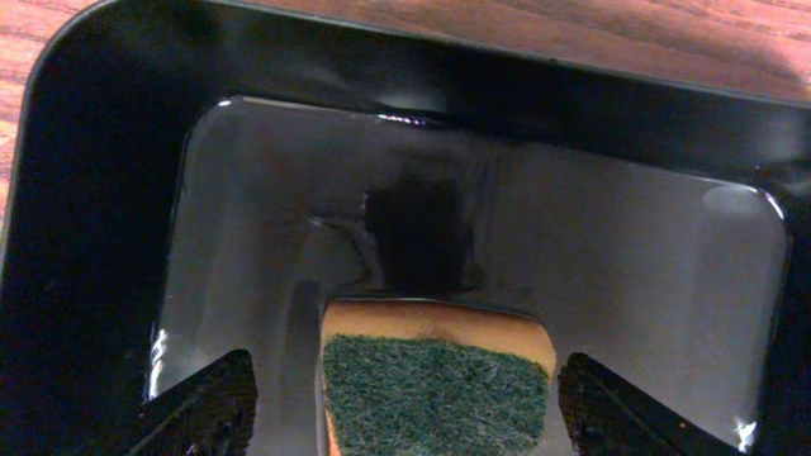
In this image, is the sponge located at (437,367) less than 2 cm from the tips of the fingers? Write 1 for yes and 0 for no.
1

